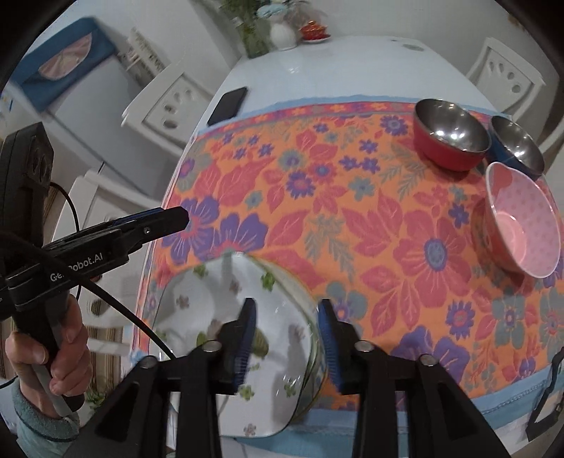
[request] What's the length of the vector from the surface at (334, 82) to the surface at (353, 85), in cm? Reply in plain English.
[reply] The segment joining the surface at (334, 82) and the surface at (353, 85) has a length of 4.8 cm.
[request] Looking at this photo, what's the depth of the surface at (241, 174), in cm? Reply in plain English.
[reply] The surface at (241, 174) appears at a camera distance of 32.3 cm.
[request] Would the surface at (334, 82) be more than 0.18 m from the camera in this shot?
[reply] Yes
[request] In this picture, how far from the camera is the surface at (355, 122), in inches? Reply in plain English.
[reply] Along the camera's viewing axis, the surface at (355, 122) is 11.8 in out.
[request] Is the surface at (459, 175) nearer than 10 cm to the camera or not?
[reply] No
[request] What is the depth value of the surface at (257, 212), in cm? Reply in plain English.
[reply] The range from the camera to the surface at (257, 212) is 28.4 cm.
